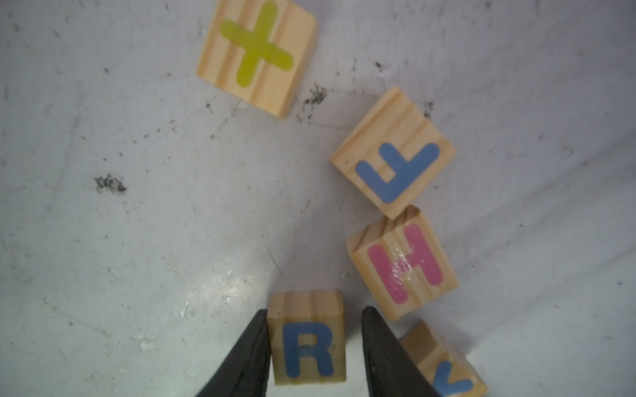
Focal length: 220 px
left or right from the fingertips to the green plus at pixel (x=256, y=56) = left
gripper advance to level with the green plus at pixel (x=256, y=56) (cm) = 1.6
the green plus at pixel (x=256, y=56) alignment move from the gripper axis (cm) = left: 1.9; up: 9.2
